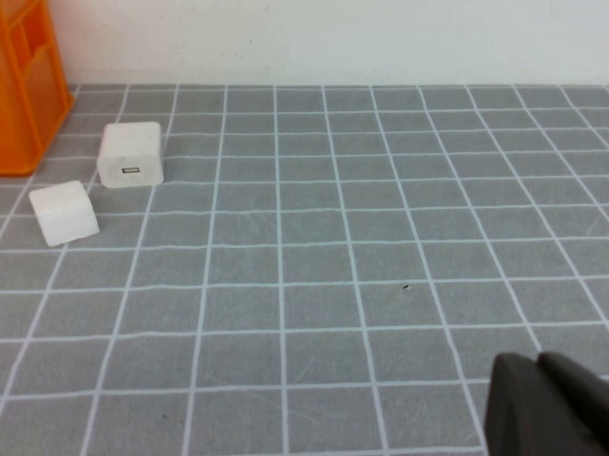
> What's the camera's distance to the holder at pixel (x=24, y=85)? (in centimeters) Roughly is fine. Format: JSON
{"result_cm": 46}
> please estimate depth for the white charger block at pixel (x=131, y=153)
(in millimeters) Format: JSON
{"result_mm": 475}
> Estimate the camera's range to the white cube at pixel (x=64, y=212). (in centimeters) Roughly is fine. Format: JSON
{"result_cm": 42}
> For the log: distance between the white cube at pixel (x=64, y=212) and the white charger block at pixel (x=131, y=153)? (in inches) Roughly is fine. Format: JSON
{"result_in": 3}
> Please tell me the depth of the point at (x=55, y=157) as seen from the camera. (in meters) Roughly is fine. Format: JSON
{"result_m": 0.52}
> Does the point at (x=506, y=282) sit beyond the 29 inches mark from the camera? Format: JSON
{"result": false}
